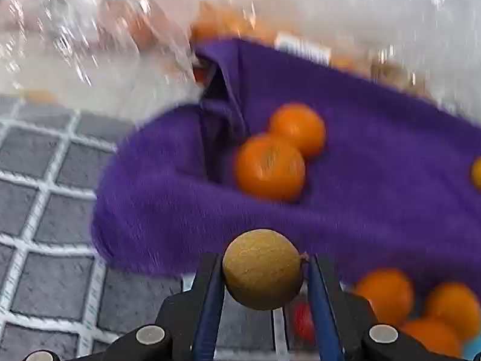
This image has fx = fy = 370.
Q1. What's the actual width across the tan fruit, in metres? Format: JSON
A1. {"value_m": 0.025}

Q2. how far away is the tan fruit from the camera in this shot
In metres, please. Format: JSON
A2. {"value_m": 0.108}

